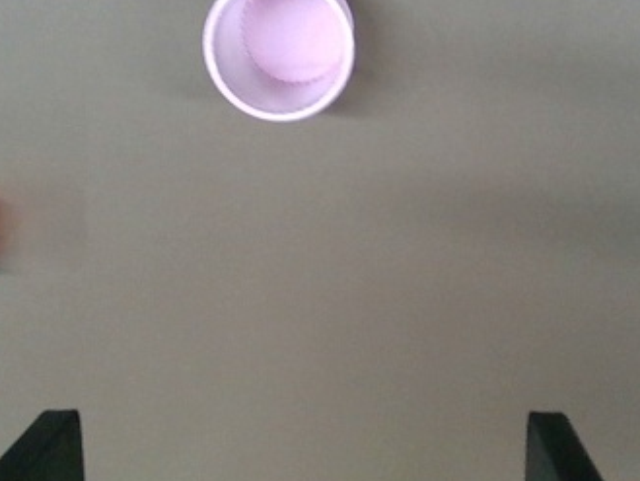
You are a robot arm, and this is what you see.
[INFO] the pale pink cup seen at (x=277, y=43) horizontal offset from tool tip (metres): 0.04 to the left
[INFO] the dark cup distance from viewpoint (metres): No dark cup in this image
